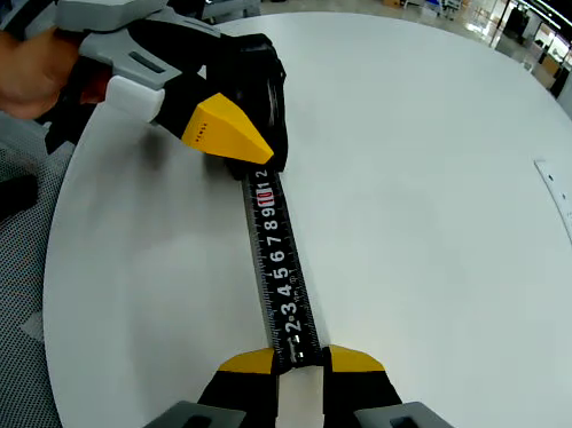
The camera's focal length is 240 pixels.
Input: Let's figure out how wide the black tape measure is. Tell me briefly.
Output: About 0.9 in.
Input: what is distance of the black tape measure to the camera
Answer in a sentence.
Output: The black tape measure sits about 4.8 in away.
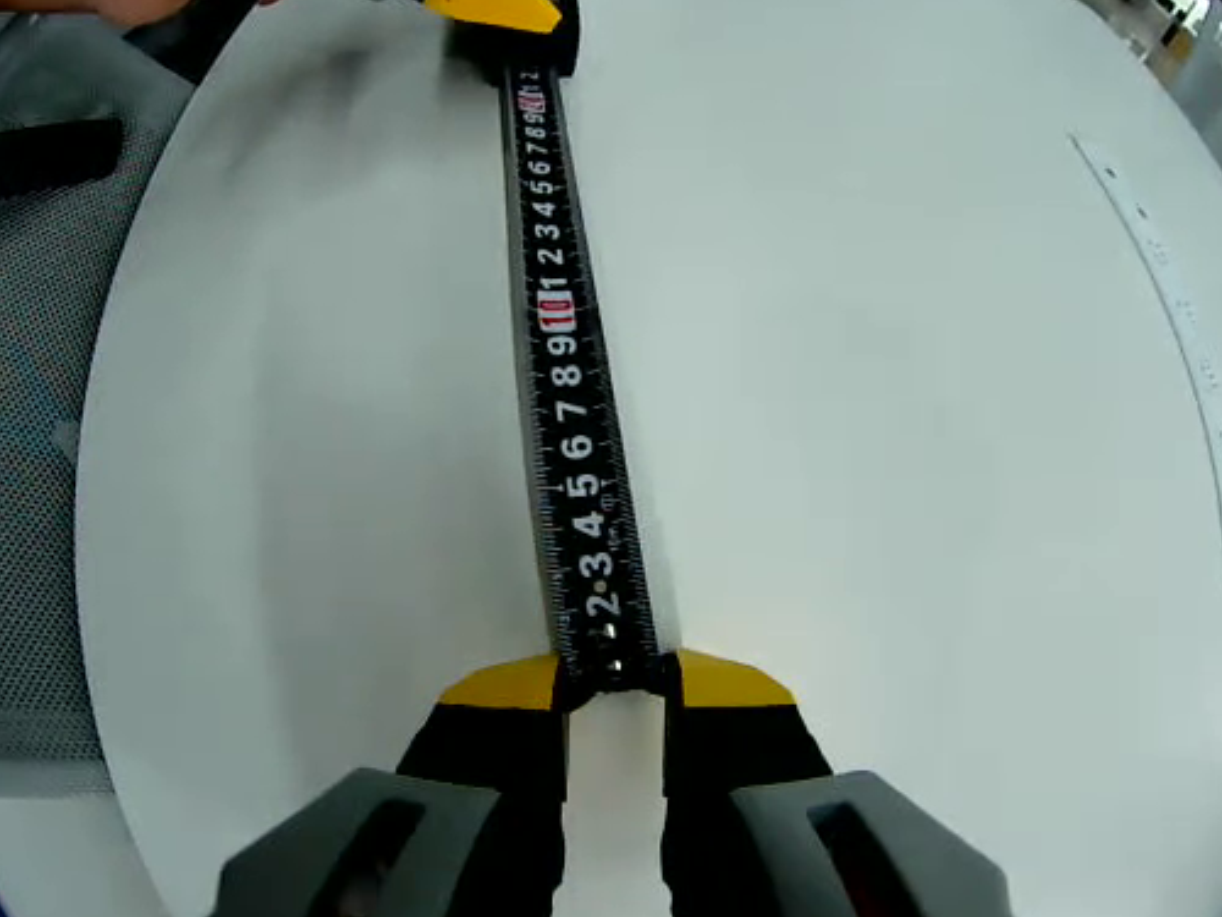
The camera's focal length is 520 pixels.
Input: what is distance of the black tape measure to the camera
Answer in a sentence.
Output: The black tape measure sits about 4.6 in away.
